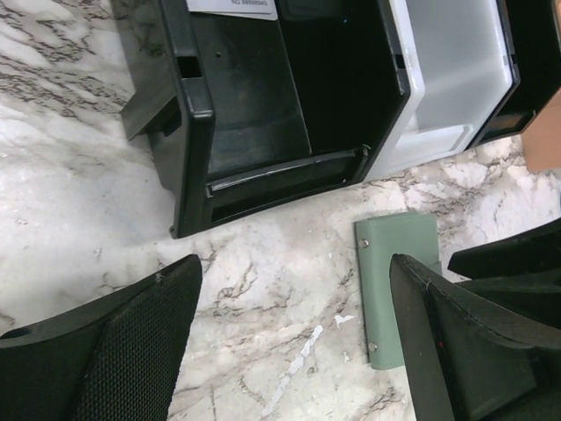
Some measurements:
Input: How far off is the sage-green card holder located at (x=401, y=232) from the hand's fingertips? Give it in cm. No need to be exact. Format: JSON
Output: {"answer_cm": 14}
